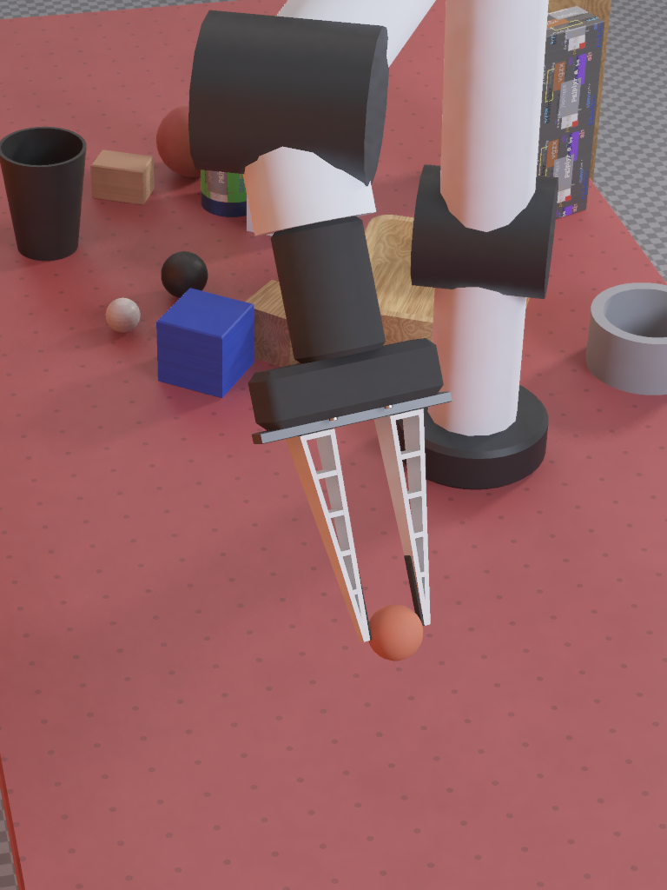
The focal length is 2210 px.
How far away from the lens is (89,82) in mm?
2216

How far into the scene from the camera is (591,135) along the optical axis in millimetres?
1973

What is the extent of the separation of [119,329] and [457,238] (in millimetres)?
376

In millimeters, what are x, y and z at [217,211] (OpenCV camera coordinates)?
(-105, -210, 1991)

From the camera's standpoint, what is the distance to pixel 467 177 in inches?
59.70

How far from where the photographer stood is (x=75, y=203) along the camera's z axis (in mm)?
1900

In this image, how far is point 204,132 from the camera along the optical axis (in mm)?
1186

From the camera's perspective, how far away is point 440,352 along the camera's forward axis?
1626 millimetres

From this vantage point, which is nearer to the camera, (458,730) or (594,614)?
(458,730)

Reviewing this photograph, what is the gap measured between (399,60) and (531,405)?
0.698 m

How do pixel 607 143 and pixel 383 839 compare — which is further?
pixel 607 143

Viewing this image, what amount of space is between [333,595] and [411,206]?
22.68 inches

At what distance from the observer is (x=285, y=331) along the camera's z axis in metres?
1.766

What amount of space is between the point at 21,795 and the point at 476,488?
447mm

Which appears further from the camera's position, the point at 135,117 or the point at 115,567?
the point at 135,117

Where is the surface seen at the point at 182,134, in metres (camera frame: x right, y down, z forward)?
(-0.137, -0.283, 2.009)

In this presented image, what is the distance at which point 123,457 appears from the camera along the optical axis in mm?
1677
